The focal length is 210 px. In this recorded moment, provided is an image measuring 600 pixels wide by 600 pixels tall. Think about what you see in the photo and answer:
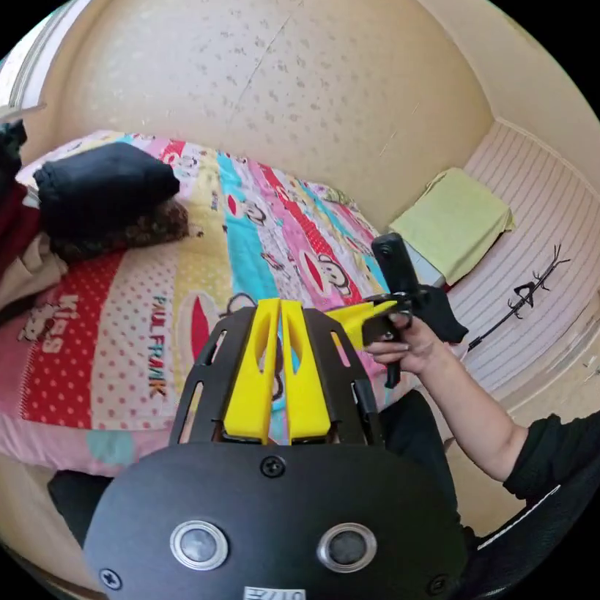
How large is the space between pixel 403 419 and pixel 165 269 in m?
0.69

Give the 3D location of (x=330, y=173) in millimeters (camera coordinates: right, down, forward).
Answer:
(301, -1156, 1697)

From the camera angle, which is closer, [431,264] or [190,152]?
[190,152]

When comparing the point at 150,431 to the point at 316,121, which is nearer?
the point at 150,431

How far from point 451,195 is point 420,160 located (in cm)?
56.4

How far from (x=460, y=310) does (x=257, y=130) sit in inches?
112.88

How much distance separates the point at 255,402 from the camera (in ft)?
0.22

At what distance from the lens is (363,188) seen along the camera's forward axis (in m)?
1.91

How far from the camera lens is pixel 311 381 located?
0.08 m

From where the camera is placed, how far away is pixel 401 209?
90.54 inches

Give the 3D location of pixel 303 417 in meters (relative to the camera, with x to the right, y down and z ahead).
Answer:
(0.002, 0.040, 0.063)

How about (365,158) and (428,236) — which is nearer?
(365,158)

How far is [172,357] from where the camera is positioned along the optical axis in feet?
0.83

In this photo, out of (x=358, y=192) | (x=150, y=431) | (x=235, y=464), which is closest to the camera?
(x=235, y=464)

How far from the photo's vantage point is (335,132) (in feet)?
4.62

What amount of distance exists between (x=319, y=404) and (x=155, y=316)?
0.32m

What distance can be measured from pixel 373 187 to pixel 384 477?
7.843 feet

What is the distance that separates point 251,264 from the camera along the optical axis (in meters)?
0.51

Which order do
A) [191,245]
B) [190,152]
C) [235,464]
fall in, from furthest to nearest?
[190,152] → [191,245] → [235,464]

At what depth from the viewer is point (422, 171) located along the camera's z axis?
6.362ft

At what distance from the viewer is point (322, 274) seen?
689mm

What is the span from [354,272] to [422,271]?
175.1 cm

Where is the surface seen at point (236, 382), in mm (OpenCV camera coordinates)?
(-24, 31, 72)
